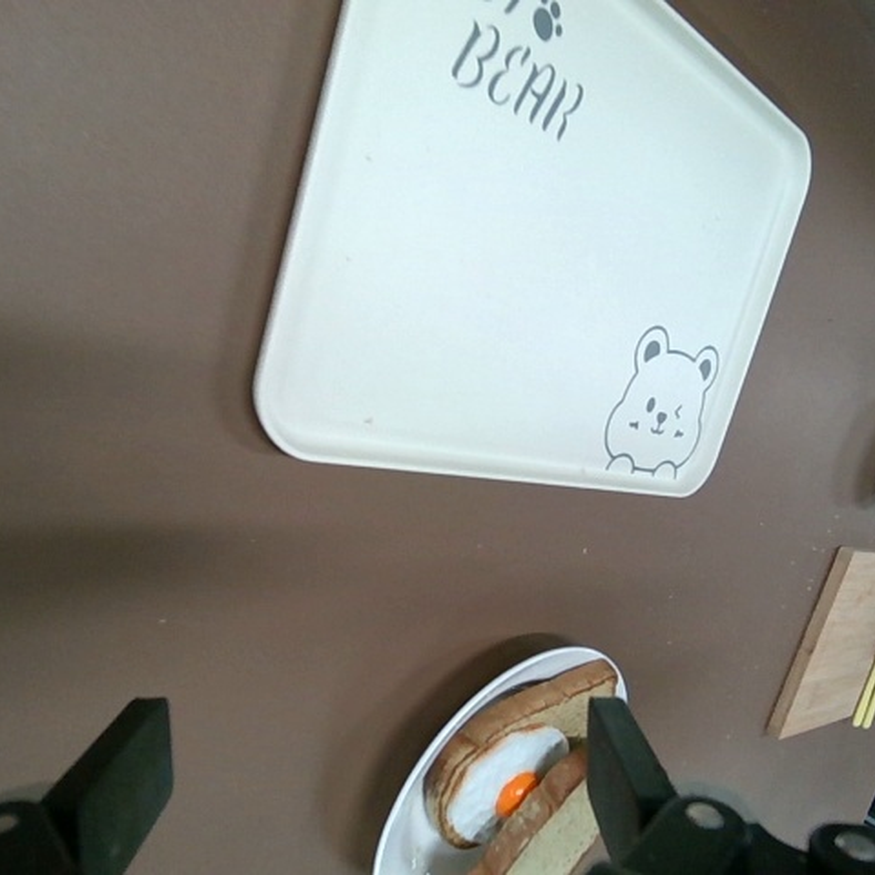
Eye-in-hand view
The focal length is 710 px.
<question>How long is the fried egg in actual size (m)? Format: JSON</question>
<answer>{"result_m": 0.083}</answer>
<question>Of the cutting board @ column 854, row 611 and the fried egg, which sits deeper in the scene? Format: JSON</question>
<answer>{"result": "cutting board"}</answer>
